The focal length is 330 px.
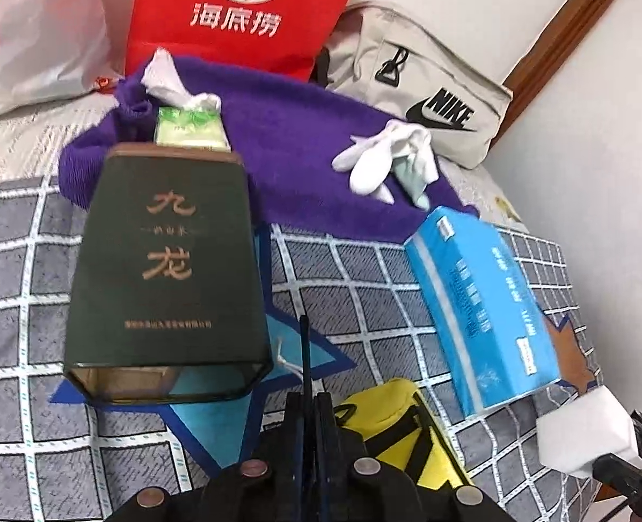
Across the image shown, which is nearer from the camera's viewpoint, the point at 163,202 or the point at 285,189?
the point at 163,202

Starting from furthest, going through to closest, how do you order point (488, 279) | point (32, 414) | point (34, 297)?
point (488, 279), point (34, 297), point (32, 414)

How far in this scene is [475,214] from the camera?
0.309m

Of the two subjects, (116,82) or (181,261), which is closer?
(181,261)

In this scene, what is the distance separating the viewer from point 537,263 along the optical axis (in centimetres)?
41.8

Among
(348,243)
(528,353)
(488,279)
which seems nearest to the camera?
(528,353)

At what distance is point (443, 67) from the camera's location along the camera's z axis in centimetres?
39.0

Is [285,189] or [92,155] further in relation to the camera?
[285,189]

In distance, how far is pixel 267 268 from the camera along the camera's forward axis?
8.28 inches

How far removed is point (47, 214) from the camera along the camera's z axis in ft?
0.500

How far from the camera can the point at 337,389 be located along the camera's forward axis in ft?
0.590

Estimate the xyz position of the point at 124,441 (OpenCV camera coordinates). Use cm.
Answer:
(-9.2, 8.0, 11.6)

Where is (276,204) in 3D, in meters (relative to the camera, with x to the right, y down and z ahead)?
(-0.029, -0.038, 0.217)

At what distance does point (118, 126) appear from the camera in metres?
0.182

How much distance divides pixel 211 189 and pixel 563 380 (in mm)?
398

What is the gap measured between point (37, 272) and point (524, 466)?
15.07 inches

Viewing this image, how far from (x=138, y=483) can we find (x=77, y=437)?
36 millimetres

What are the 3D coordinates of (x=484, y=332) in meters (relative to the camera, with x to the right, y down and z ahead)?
(0.111, 0.044, 0.199)

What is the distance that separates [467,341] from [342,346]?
0.092 metres

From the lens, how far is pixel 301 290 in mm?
208

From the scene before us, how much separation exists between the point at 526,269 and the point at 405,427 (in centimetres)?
35.3

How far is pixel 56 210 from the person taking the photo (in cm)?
15.7

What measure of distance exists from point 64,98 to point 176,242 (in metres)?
0.286
